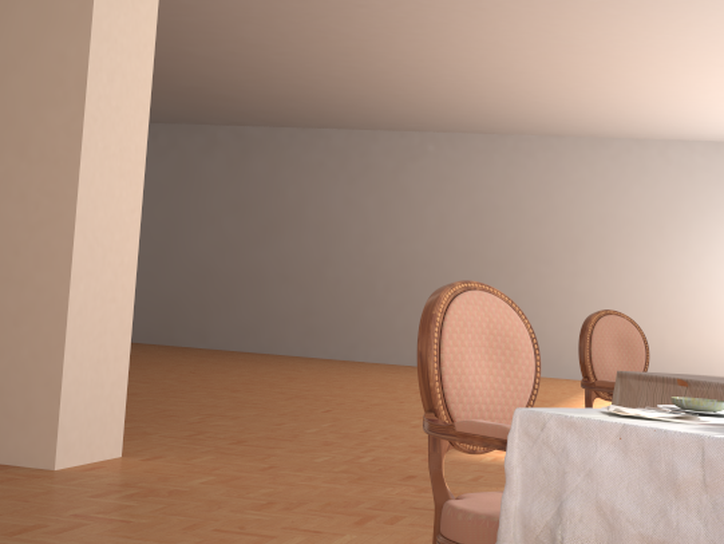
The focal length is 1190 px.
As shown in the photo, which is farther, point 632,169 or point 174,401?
point 632,169

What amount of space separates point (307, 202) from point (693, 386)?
1668 cm

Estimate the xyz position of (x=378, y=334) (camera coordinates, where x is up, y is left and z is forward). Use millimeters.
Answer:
(-1066, -278, 20329)

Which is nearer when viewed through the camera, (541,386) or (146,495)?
(146,495)

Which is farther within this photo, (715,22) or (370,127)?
(370,127)

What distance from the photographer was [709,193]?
18.9 m

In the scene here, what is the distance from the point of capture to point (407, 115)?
61.7ft

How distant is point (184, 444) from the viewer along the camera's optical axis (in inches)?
272

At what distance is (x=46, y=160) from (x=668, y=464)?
4307mm

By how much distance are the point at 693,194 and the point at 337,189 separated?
601cm

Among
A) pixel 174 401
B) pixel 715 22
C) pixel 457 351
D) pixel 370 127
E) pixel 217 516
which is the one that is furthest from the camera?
pixel 370 127

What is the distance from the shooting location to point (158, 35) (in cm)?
1444

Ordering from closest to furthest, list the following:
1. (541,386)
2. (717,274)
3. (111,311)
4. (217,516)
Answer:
(217,516) → (111,311) → (541,386) → (717,274)

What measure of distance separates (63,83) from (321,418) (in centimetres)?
419

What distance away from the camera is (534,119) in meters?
18.3

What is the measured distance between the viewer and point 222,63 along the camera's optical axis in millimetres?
15826

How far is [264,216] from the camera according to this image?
68.9ft

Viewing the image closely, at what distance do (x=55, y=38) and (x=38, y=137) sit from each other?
48 centimetres

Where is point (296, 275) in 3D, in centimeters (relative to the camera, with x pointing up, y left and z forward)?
(-6, 114, 2080)

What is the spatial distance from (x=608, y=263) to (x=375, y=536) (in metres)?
15.4

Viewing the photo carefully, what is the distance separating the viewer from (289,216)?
20.9m

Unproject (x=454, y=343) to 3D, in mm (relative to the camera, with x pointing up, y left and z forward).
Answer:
(-166, -214, 2747)

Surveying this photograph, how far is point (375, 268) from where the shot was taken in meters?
20.4
